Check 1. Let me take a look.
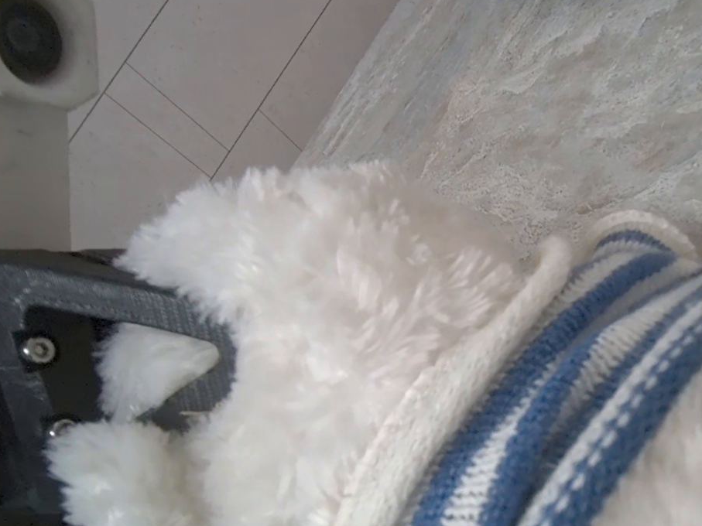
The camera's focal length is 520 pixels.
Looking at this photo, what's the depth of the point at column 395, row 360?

10.3cm

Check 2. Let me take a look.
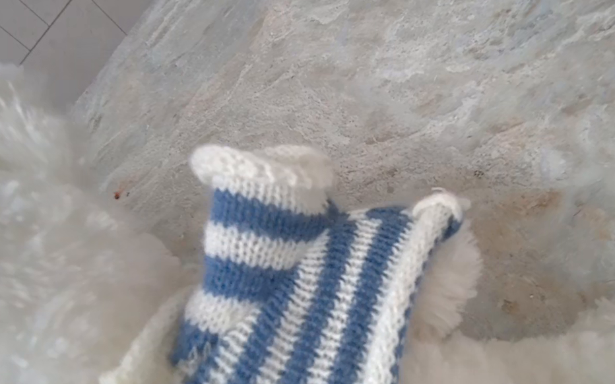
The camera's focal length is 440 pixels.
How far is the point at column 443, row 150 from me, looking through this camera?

29.3cm

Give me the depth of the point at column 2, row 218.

11.7cm

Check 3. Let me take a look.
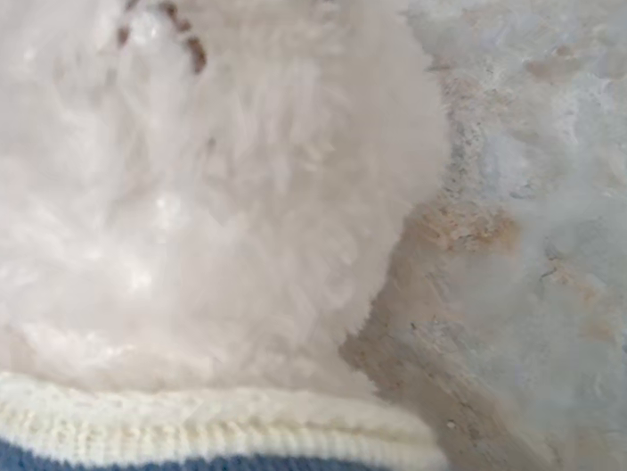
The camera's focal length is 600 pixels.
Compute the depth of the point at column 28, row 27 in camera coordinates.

10.0cm

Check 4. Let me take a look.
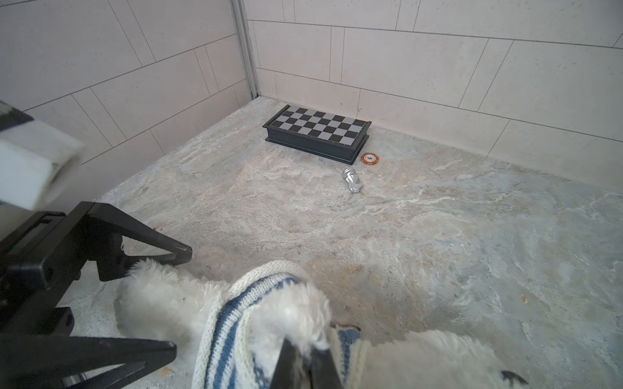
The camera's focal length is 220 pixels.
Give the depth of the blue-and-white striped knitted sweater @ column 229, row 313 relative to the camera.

12.5cm

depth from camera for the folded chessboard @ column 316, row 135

52.7cm

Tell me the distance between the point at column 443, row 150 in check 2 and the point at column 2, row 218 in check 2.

24.1cm

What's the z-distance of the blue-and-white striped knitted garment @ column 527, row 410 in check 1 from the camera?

8.5cm

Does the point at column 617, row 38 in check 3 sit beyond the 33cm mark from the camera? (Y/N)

N

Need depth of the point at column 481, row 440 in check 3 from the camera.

17.1cm

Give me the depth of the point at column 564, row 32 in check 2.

29.0cm

